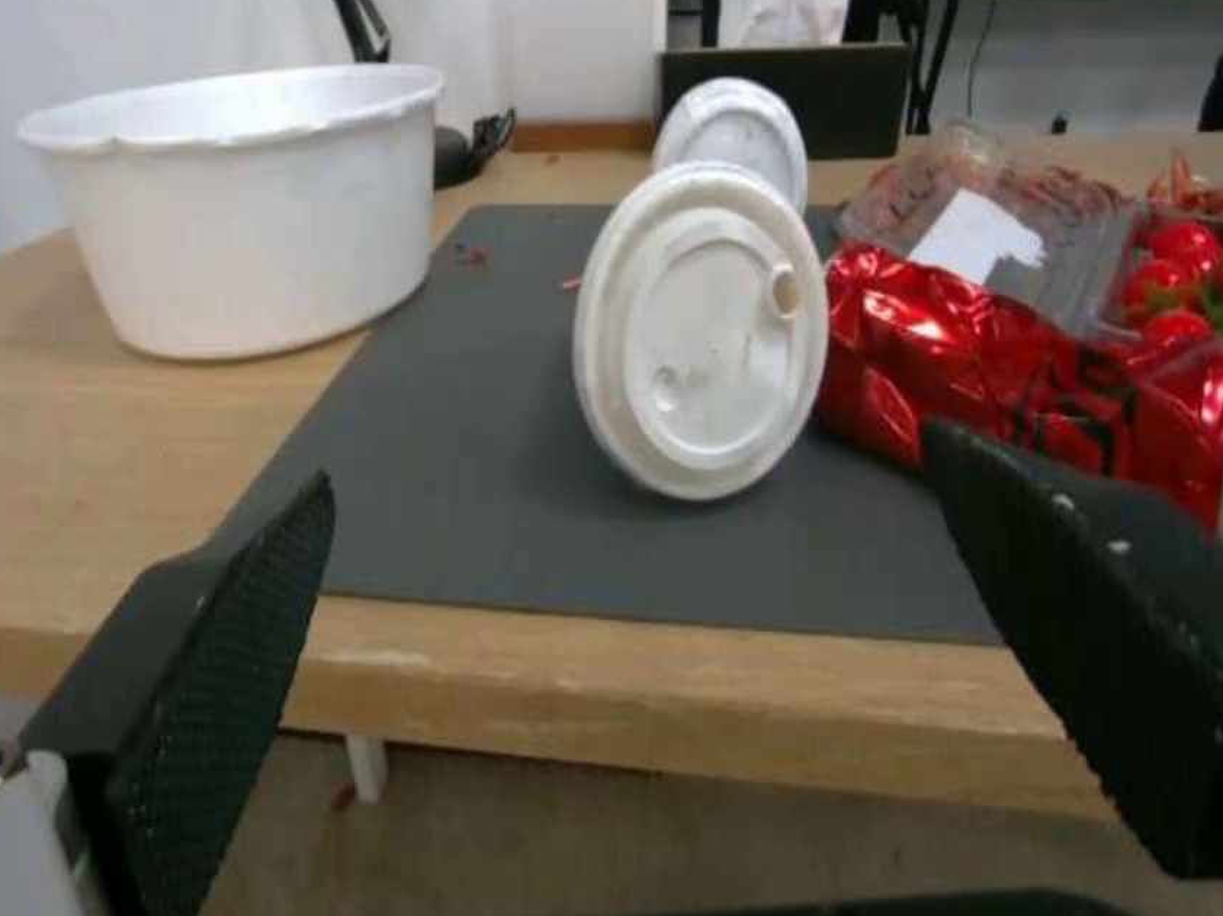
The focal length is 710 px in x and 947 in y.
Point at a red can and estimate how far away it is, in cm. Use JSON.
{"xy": [998, 362], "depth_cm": 24.8}
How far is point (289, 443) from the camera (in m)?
0.312
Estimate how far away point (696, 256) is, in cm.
22.9
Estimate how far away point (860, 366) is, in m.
0.268
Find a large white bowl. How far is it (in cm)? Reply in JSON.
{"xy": [237, 209], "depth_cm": 33.8}
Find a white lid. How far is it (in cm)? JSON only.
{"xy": [700, 328], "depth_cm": 23.4}
